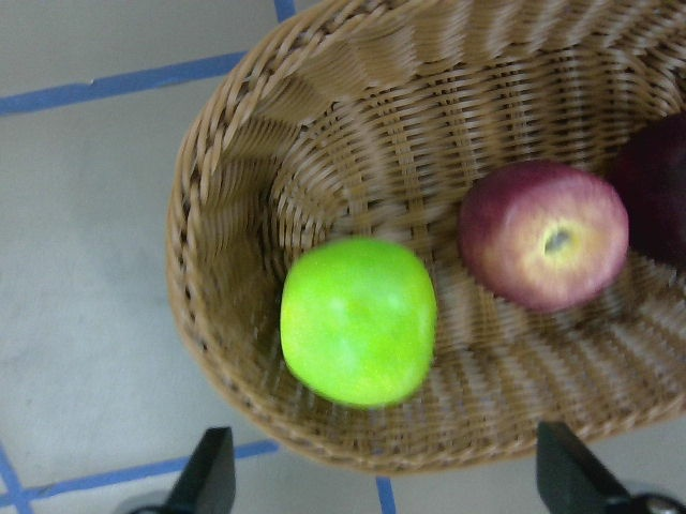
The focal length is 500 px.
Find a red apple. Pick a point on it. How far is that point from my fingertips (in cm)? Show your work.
Where the fingertips would meet: at (381, 436), depth ≈ 16.0 cm
Red apple: at (543, 225), depth ≈ 22.2 cm
Ahead = object depth − fingertip depth = 22.2 − 16.0 = 6.2 cm
Right of the fingertips ≈ 7.7 cm
Down from the fingertips ≈ -7.2 cm
Distance = √(ahead² + right² + down²) = √(6.2² + 7.7² + (-7.2)²) = 12.2 cm
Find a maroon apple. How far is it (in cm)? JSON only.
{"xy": [646, 176], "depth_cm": 24.7}
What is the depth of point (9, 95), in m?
0.258
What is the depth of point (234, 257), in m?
0.259
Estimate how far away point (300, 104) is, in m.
0.245
